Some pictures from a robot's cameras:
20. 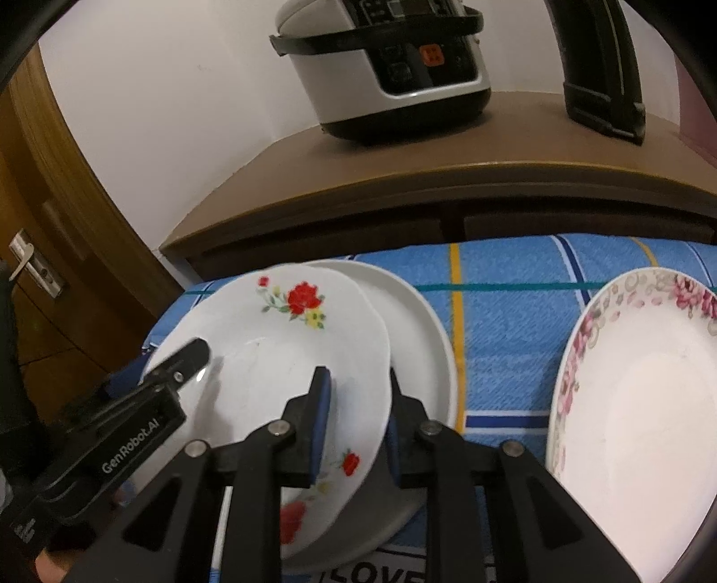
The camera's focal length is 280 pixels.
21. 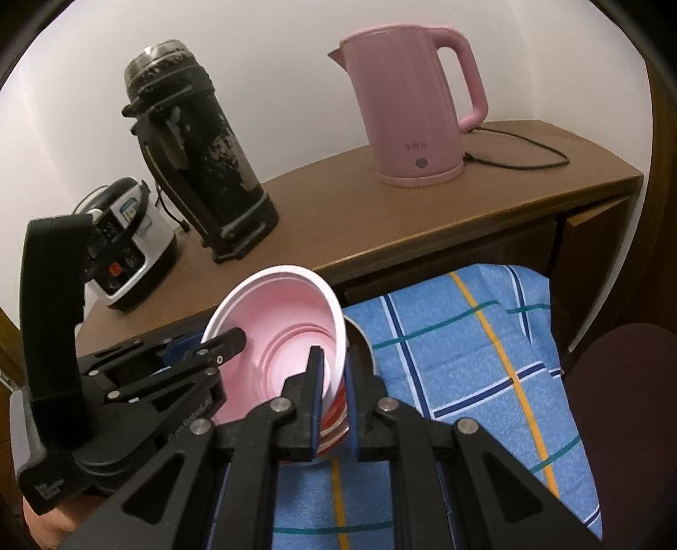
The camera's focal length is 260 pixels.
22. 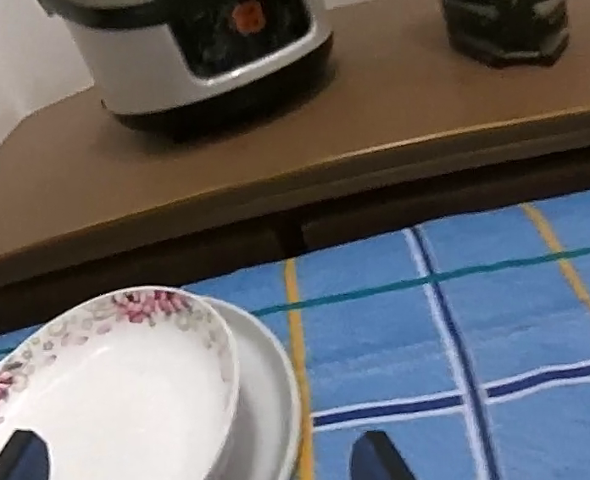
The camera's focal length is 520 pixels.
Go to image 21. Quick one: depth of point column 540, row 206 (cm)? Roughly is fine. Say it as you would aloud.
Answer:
twenty-three centimetres
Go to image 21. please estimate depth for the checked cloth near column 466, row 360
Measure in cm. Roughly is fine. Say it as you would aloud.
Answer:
nineteen centimetres
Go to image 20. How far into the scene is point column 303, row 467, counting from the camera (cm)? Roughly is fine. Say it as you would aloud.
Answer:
seven centimetres
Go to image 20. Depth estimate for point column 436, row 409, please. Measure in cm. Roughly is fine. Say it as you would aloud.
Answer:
eleven centimetres
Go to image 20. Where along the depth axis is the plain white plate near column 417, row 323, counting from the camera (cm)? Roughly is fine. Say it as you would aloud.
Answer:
fourteen centimetres
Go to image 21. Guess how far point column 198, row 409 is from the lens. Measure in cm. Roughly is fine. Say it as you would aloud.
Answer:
ten centimetres
